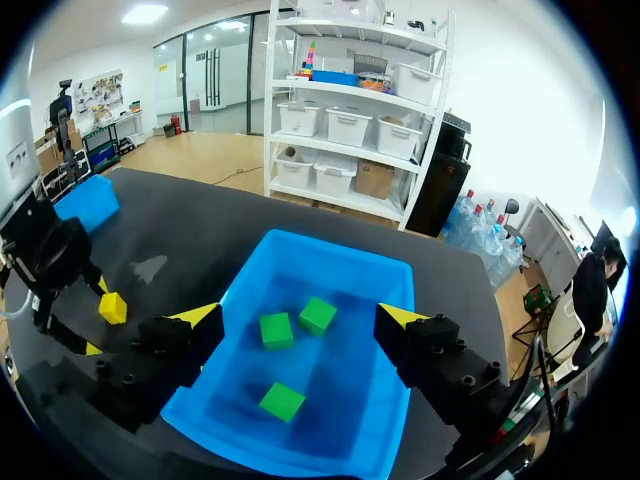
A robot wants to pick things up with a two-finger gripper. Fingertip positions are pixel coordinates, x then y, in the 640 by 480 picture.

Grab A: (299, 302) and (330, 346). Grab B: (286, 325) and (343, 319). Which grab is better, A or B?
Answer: A

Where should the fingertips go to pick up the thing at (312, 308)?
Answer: [[296, 311], [336, 333]]

